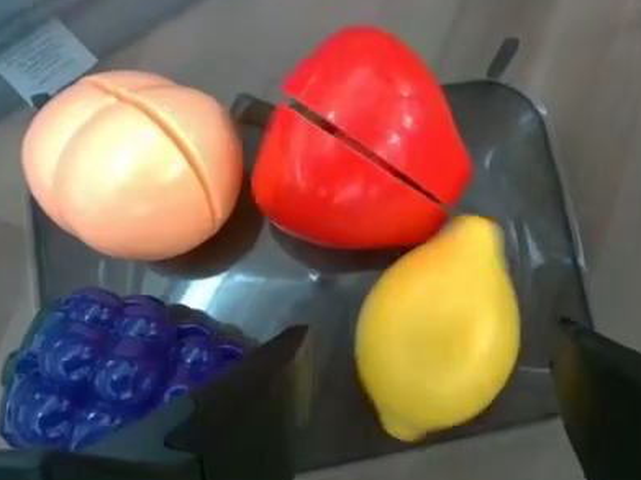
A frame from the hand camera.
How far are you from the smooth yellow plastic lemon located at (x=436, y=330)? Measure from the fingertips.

2.1 cm.

